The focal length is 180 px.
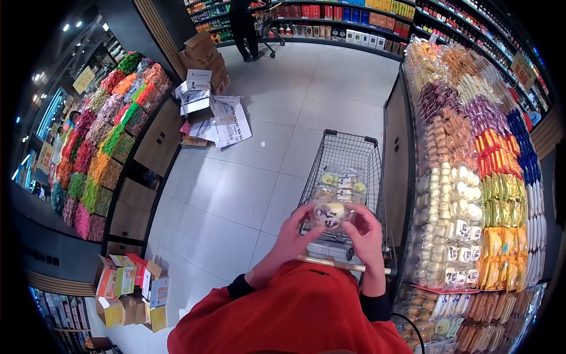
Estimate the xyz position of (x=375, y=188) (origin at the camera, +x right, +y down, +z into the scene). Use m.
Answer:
(0.529, 0.022, 1.040)

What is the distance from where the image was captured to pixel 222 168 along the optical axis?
6.325 feet

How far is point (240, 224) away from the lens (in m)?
1.704

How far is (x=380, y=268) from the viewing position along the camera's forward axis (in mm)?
347

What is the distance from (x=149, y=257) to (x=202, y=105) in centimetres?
202.6

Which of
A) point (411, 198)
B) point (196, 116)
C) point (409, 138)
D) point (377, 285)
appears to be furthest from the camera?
point (196, 116)

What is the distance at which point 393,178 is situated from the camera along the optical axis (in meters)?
1.322

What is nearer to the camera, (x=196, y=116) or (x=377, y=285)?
(x=377, y=285)

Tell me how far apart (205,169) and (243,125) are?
69.2 centimetres

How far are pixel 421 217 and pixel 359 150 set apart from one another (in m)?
0.645

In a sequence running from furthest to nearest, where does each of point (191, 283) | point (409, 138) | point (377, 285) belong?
point (191, 283), point (409, 138), point (377, 285)

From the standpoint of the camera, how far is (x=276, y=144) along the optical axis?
6.548ft

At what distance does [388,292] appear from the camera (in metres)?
0.719

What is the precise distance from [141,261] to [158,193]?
0.907 m

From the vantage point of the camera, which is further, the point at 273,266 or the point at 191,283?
the point at 191,283

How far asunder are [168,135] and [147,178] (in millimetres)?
637

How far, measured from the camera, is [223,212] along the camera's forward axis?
1.766 m

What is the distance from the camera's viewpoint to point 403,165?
3.714 feet

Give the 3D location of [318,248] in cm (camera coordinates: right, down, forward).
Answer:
(25.9, 56.6, 154.4)

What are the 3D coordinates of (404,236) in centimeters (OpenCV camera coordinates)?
(67.0, 30.3, 88.5)

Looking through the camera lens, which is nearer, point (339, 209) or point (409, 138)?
point (339, 209)

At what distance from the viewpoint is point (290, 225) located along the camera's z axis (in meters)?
0.376

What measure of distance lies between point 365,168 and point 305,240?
1056 mm
